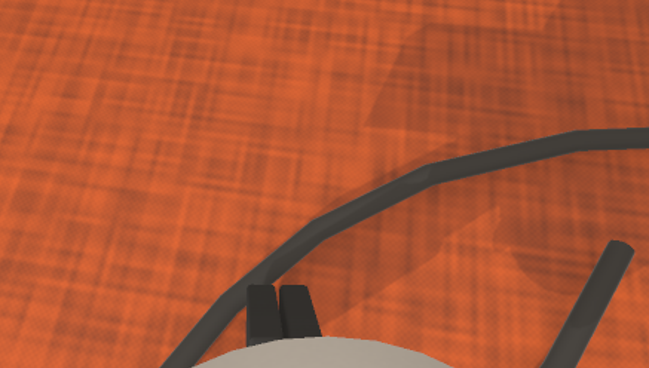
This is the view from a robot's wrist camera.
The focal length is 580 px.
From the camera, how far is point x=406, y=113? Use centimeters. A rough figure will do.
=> Around 16 cm.
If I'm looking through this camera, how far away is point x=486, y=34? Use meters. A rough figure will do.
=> Around 0.17 m.
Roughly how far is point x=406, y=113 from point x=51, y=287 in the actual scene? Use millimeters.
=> Around 102 mm.
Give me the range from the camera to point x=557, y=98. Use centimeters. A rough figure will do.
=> Around 17 cm.
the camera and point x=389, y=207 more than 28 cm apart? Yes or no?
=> No.
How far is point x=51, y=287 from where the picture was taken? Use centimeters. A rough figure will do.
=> Around 13 cm.
